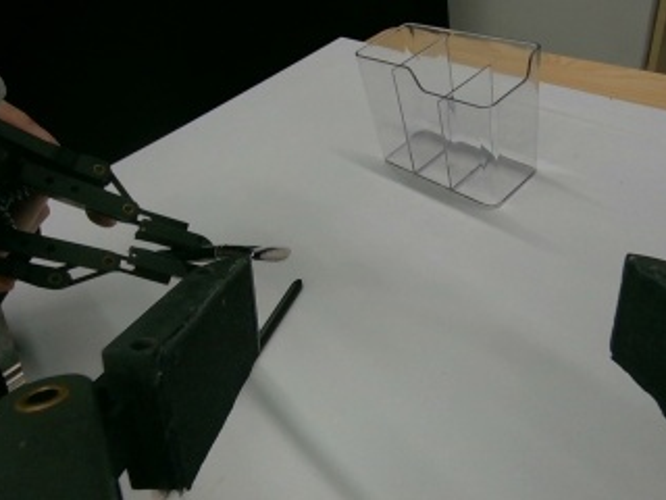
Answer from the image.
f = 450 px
Is the holder's width bigger than 0.3 m? no
